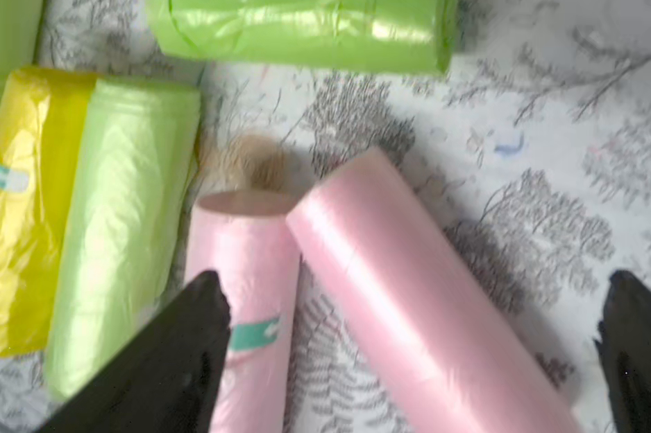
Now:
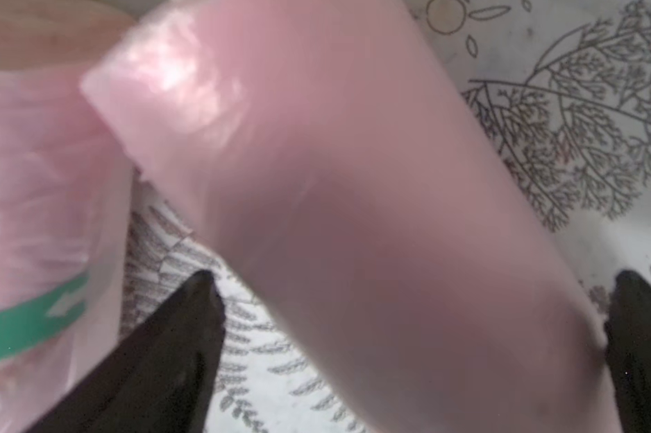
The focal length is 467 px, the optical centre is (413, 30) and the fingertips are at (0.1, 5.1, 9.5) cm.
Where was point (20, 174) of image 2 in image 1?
[262, 259]
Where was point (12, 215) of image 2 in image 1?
[258, 279]
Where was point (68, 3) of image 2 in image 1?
[276, 195]
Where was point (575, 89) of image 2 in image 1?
[507, 223]
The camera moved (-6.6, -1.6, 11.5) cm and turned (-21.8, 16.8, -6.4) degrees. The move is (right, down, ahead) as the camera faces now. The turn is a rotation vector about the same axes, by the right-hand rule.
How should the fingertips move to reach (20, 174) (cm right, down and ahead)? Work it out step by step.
Same point in image 1: (262, 259)
Lens distortion: small, but non-square pixels can throw off triangulation
Depth ≈ 7.5 cm
Right of the camera = (x - centre x) * depth / focal length = (20 - 413) * 7.5 / 467 = -6.3 cm
Down from the camera = (y - centre y) * depth / focal length = (174 - 30) * 7.5 / 467 = 2.3 cm
From the fingertips = (right, down, depth) - fingertips = (-6.3, 2.3, 7.5) - (0.1, 5.1, 9.5) = (-6.4, -2.8, -2.0) cm
Between the fingers? no
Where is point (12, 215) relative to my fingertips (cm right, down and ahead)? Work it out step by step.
Same point in image 1: (258, 279)
Lens distortion: small, but non-square pixels can throw off triangulation
Depth ≈ 7.6 cm
Right of the camera ≈ -6.6 cm
Down from the camera ≈ 2.8 cm
From the fingertips = (right, down, depth) - fingertips = (-6.6, 2.8, 7.6) - (0.1, 5.1, 9.5) = (-6.7, -2.3, -1.9) cm
Between the fingers? no
